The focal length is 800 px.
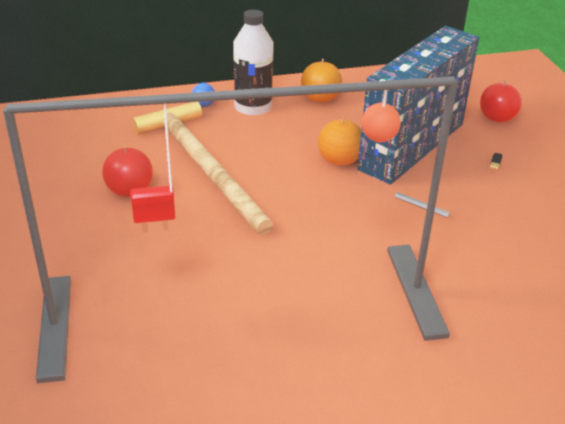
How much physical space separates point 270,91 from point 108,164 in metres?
0.395

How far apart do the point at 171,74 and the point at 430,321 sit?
987 millimetres

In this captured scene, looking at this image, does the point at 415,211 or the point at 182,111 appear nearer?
the point at 415,211

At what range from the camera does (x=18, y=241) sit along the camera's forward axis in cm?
104.5

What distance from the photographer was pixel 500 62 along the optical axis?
1.478 m

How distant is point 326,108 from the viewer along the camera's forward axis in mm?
1333

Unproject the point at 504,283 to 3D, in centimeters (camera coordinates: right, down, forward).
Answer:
(27.9, 9.0, 100.5)

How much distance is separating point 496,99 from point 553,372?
1.719ft

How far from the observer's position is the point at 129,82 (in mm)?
1708

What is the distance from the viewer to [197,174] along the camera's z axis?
1173mm

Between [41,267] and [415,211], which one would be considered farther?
[415,211]

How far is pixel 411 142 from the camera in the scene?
1161mm

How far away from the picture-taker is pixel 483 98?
4.231 feet

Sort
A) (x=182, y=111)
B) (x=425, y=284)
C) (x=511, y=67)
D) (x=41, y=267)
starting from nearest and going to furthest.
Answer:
1. (x=41, y=267)
2. (x=425, y=284)
3. (x=182, y=111)
4. (x=511, y=67)

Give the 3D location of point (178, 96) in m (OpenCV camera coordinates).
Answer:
(-0.099, -0.110, 0.760)

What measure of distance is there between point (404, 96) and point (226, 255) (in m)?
0.322

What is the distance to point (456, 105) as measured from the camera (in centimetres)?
124.5
